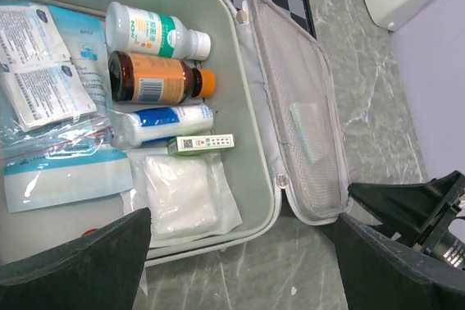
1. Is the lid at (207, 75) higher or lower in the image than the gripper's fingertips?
Higher
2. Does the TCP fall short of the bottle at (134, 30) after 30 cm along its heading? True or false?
False
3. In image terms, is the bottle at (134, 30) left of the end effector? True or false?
True
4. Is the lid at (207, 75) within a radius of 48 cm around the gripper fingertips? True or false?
True
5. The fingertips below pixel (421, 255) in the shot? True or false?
False
